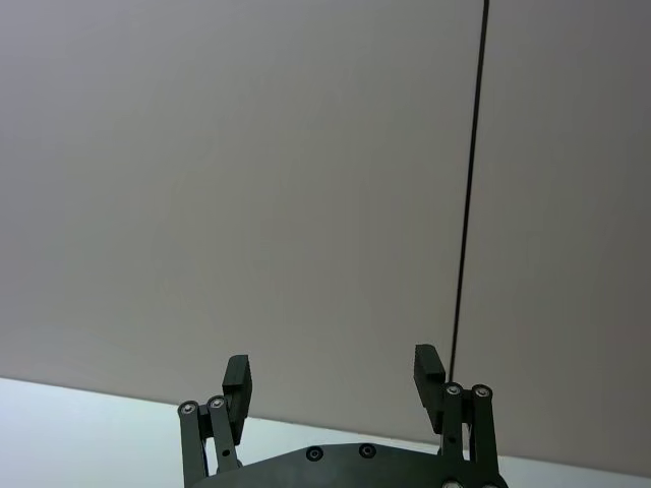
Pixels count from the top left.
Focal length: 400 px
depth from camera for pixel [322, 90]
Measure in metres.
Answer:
0.350 metres
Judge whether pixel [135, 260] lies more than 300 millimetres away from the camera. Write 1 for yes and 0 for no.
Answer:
1
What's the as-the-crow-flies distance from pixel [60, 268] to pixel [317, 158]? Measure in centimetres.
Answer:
34.6 centimetres
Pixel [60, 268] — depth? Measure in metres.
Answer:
0.477 metres
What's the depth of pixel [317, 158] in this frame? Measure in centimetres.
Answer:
36.8 centimetres
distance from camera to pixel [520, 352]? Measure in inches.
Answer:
14.8 inches
